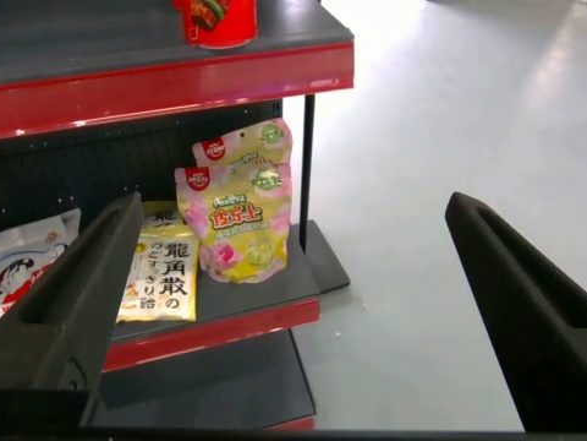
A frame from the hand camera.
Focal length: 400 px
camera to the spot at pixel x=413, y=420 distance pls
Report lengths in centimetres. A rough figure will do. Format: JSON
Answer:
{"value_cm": 105}
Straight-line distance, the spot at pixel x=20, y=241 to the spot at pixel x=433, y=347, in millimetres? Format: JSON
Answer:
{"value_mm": 1079}
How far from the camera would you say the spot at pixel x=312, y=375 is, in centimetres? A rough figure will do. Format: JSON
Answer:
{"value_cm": 110}
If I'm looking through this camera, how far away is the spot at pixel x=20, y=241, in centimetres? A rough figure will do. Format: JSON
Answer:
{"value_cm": 65}
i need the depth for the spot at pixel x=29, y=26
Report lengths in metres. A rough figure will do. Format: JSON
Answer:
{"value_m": 0.39}
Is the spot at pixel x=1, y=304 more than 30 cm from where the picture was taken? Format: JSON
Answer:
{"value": true}
